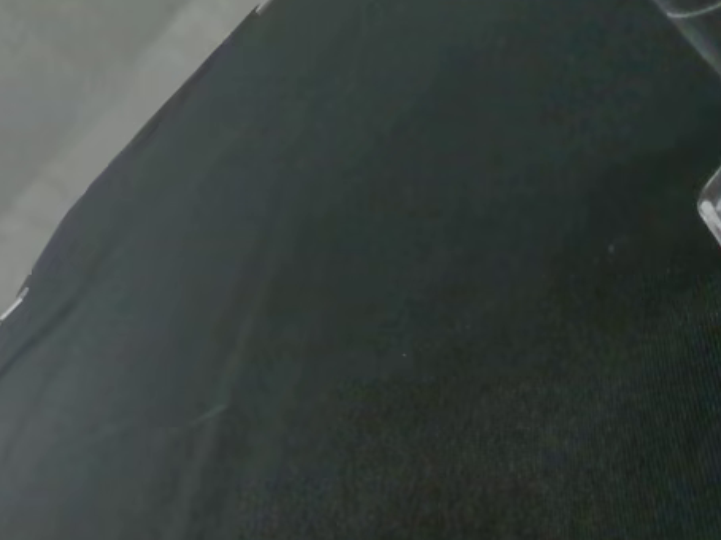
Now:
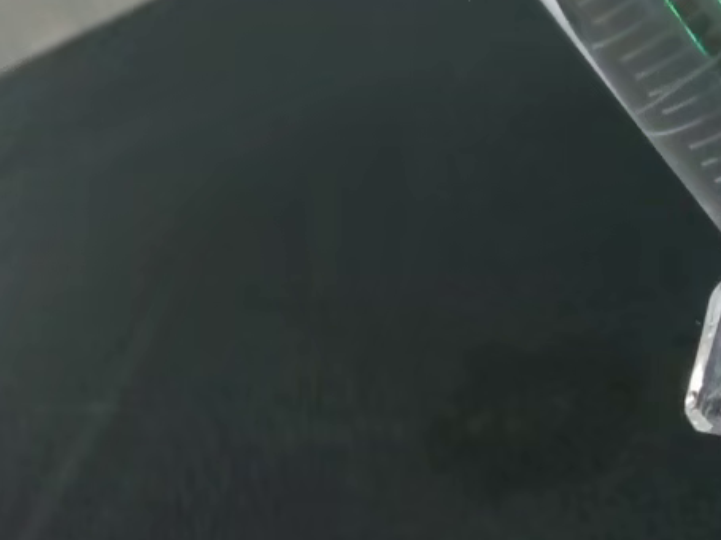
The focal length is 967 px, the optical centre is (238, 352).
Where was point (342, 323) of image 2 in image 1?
[438, 223]
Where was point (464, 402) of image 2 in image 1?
[593, 234]
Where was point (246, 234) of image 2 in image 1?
[326, 192]
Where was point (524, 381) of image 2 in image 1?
[660, 180]
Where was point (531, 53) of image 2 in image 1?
out of view
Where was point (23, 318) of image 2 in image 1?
[137, 363]
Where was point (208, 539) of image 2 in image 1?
[339, 493]
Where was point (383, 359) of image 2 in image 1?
[490, 236]
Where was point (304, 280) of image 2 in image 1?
[390, 203]
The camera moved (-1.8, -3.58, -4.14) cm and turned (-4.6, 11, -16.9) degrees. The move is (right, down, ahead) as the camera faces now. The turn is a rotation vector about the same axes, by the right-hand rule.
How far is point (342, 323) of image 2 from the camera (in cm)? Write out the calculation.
Match in image 1: (438, 223)
Lens distortion: small
Without the rotation = (438, 223) rotated by (4.6, -11, 16.9) degrees = (293, 184)
Parallax in y = 184 - 323 = -139 px
Pixels from centre = 184 - 352 = -168 px
Depth = (focal length * move down - pixels from centre * move ahead) / parallax = (967 * (-3.58) - (-168) * (-4.14)) / (-139) = (-3461.86 - 695.52) / (-139) = -4157.38 / (-139) = 29.9 cm
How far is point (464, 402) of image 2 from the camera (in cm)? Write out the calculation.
Match in image 1: (593, 234)
Lens distortion: small
Without the rotation = (593, 234) rotated by (4.6, -11, 16.9) degrees = (427, 241)
Parallax in y = 241 - 402 = -161 px
Pixels from centre = 241 - 352 = -111 px
Depth = (focal length * move down - pixels from centre * move ahead) / parallax = (967 * (-3.58) - (-111) * (-4.14)) / (-161) = (-3461.86 - 459.54) / (-161) = -3921.4 / (-161) = 24.4 cm
